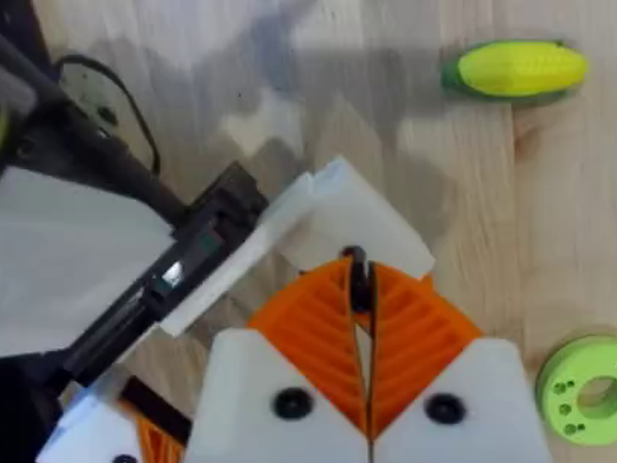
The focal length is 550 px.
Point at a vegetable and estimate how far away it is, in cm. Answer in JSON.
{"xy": [520, 68], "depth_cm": 33.5}
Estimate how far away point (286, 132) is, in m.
0.365
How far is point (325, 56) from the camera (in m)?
0.352
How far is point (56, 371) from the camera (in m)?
0.197
